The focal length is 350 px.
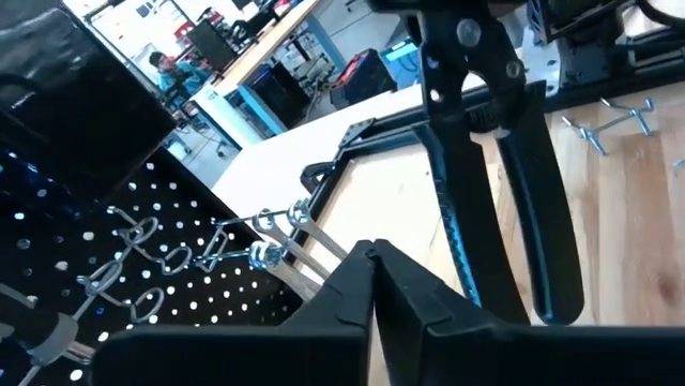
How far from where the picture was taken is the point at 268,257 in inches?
10.09

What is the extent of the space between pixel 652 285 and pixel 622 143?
14.7 centimetres

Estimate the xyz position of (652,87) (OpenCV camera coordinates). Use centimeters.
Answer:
(30.1, -10.6, 33.6)

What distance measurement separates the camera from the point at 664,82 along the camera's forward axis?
1.078 ft

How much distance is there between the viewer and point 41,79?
0.571ft

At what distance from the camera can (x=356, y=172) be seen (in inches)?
22.44

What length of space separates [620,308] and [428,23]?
24.2 cm

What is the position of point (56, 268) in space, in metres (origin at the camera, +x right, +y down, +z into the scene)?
(-0.183, 0.046, 0.218)

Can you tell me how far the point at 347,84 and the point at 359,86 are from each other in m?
0.089

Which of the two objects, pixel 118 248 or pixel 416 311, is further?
pixel 118 248

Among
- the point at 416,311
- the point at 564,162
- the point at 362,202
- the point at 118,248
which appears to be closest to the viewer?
the point at 416,311

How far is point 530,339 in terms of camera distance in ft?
0.115

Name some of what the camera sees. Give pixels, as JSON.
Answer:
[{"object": "black pliers", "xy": [529, 175]}]

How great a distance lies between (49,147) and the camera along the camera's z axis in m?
0.178

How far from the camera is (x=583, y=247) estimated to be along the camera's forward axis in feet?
0.904

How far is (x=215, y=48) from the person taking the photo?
3243 mm

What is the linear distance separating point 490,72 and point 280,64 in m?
3.444

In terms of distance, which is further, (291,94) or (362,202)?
(291,94)
